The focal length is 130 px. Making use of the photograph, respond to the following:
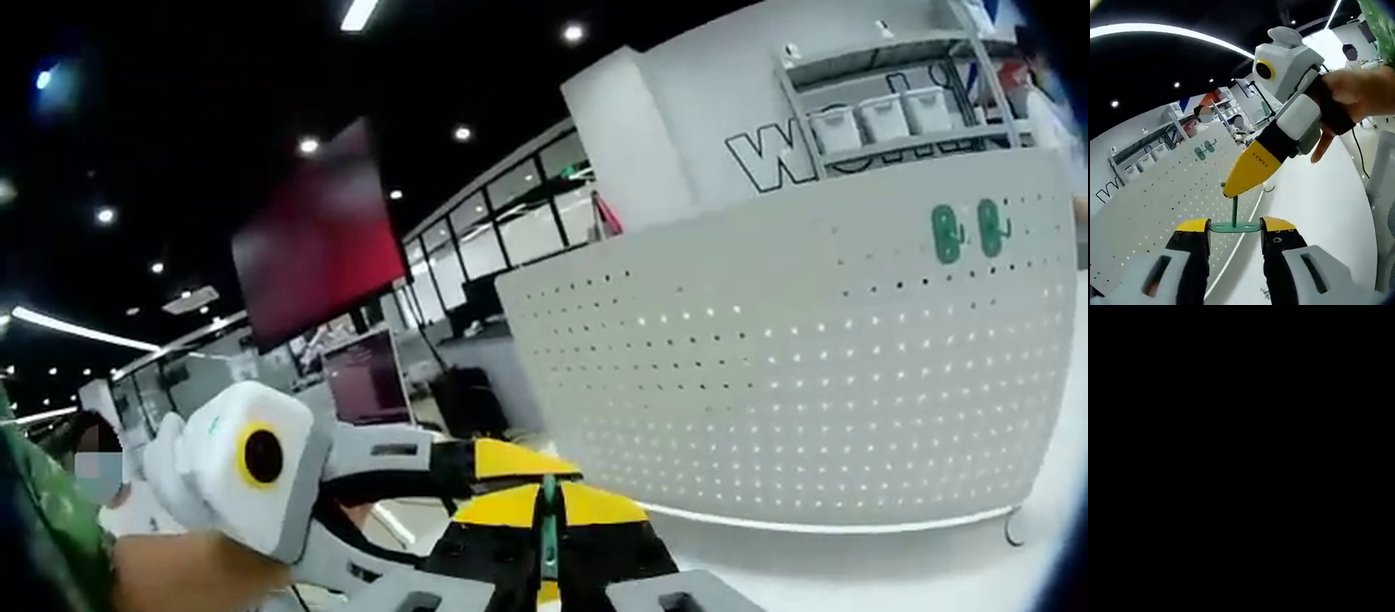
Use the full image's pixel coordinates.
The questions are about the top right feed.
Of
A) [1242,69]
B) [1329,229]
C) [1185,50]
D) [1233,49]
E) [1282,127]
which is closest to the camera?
[1282,127]

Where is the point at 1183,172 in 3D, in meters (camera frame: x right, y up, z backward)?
(-0.160, -0.054, -0.336)

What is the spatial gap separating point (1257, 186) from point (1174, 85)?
11.965ft

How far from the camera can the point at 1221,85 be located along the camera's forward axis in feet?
16.374

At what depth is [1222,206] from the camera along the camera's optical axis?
400 mm

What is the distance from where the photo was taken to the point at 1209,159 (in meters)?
0.426

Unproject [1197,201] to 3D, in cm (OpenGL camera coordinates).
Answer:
(-12.2, -13.6, -33.8)

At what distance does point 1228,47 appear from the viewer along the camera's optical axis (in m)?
2.386

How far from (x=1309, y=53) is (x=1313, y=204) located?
410 millimetres

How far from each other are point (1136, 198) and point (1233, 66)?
5416 mm

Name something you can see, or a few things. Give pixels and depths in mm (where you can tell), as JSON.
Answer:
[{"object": "white perforated mounting plate", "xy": [1148, 209], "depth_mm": 227}, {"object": "green hook assembly", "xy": [1233, 209]}]

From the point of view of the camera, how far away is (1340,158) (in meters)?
0.449

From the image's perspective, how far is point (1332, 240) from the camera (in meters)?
0.217

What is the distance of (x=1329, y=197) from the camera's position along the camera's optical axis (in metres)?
0.344

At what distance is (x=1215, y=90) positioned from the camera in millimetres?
4941

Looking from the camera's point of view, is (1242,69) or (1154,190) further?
(1242,69)

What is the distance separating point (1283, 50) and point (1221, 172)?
1.324 feet

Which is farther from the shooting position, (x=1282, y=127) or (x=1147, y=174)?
(x=1147, y=174)
